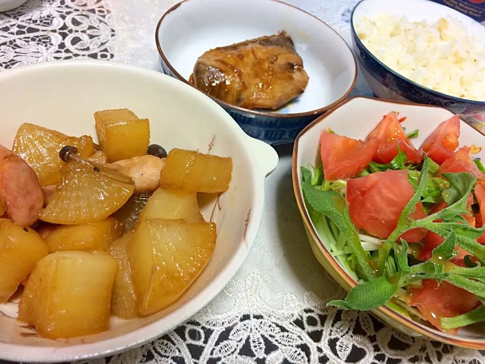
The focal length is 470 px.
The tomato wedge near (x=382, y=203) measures 0.04 m across.
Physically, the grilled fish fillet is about 0.08 m in length.
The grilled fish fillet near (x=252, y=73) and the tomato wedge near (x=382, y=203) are 0.13 m apart.
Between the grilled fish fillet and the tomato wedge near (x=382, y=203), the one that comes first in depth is the tomato wedge.
